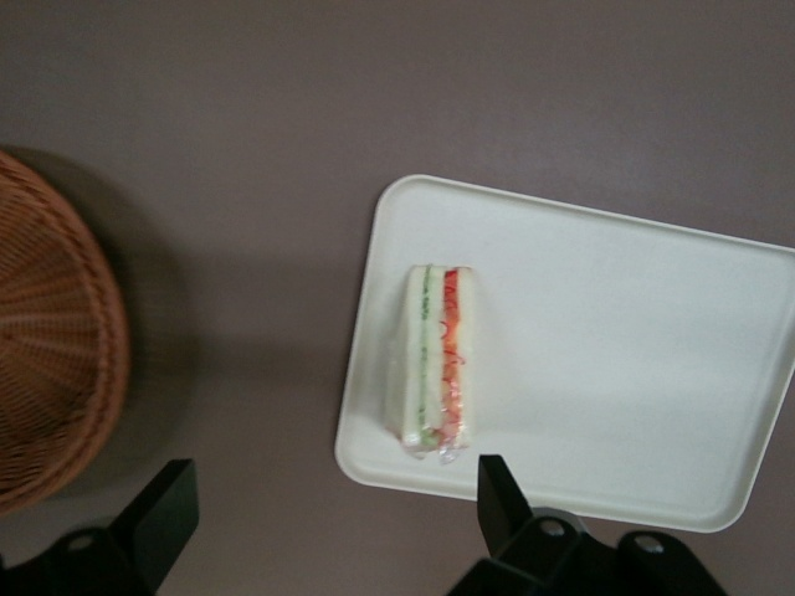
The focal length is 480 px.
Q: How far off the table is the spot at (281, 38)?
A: 0.0 centimeters
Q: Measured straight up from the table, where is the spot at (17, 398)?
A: 1.8 centimeters
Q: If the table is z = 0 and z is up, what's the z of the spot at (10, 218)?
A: 1.7 centimeters
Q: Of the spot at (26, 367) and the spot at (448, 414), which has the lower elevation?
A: the spot at (26, 367)
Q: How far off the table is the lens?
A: 39.4 centimeters
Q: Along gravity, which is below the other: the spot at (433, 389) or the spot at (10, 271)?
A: the spot at (10, 271)
